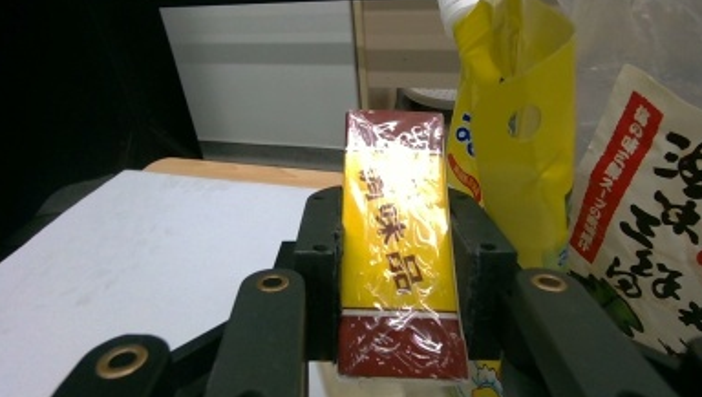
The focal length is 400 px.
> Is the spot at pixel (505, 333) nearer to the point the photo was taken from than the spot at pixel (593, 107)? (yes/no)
Yes
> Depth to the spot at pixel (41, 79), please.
The camera is 115.4 cm from the spot at pixel (41, 79).
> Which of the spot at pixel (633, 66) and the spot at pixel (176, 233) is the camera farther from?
The spot at pixel (176, 233) is further.
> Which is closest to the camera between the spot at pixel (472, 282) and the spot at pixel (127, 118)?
That's the spot at pixel (472, 282).
